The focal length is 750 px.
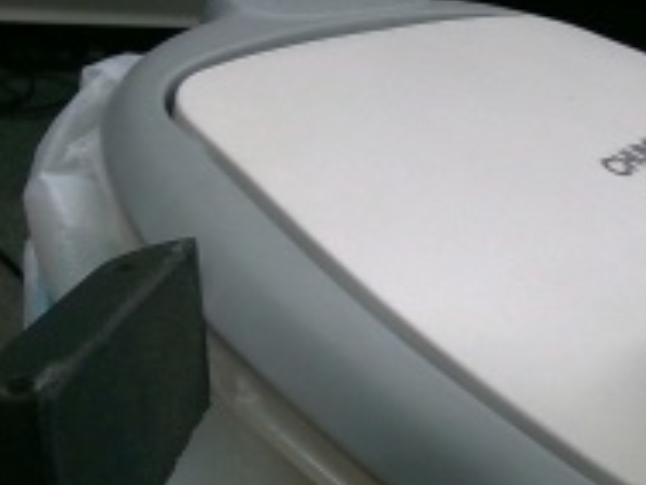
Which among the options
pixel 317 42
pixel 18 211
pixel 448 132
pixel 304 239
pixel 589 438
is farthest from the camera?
pixel 18 211

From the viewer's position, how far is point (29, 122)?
1936 millimetres

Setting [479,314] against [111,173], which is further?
[111,173]

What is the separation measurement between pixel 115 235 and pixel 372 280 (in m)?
0.051

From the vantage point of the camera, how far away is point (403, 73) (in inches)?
7.08

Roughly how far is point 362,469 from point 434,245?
3.8 centimetres

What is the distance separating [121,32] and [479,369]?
2276 millimetres

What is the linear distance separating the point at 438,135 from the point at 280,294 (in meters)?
0.069

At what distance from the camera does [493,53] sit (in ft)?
0.662

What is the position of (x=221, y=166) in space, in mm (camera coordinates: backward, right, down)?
(-130, -17, -13)

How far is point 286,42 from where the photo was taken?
181 mm

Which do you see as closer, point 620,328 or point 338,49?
point 620,328

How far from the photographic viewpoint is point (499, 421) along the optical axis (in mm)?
90

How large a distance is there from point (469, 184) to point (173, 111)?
0.057 meters

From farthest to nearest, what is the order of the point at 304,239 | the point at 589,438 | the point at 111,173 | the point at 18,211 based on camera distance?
the point at 18,211, the point at 111,173, the point at 304,239, the point at 589,438

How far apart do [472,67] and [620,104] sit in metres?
0.042

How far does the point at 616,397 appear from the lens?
9.2 centimetres

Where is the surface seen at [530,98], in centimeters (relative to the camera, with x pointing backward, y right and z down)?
(-18.4, 5.3, -3.7)

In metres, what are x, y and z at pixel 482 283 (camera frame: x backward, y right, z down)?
(-0.110, 0.024, 0.006)

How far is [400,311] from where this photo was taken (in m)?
0.100

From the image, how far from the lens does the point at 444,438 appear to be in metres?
0.090

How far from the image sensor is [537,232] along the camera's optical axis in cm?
13.0

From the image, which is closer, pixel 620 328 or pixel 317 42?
pixel 620 328
